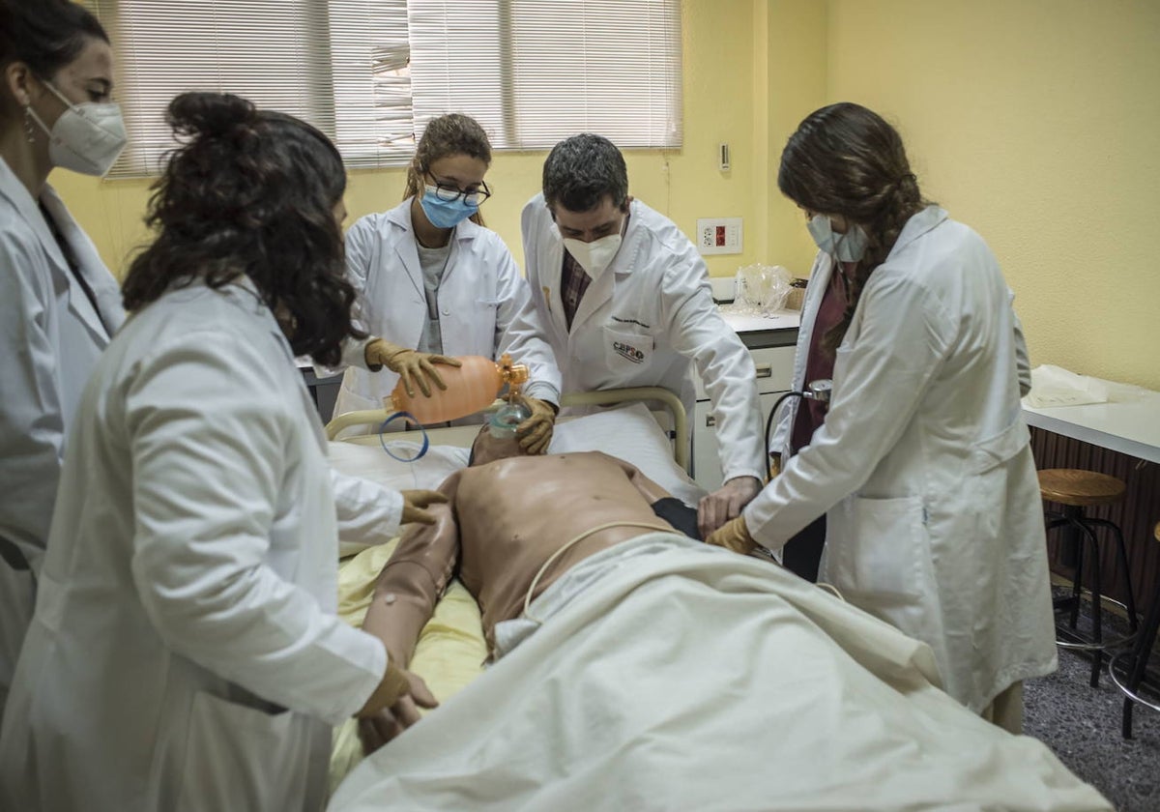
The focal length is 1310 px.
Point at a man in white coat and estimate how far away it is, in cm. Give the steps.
Location: (636, 304)
Edges: (545, 161), (754, 492)
Apparent span = √((754 - 545)² + (492 - 161)²) = 391 px
Physical span ≈ 82.9 cm
Distance from the camera = focal length × physical span / apparent span = 1310 × 82.9 / 391 = 277.7 cm
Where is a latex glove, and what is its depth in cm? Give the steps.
Location: (408, 364)
Edges: (365, 349), (446, 384)
Apparent span = √((446 - 365)² + (384 - 349)²) = 88 px
Physical span ≈ 17.1 cm
Distance from the camera = focal length × physical span / apparent span = 1310 × 17.1 / 88 = 254.6 cm
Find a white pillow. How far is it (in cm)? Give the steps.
Location: (566, 437)
Edges: (333, 462), (671, 448)
Apparent span = √((671 - 333)² + (462 - 448)²) = 338 px
Physical span ≈ 70.5 cm
Distance from the camera = focal length × physical span / apparent span = 1310 × 70.5 / 338 = 273.2 cm
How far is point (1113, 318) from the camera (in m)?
3.21
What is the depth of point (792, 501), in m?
2.19
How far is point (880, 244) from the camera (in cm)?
215.8
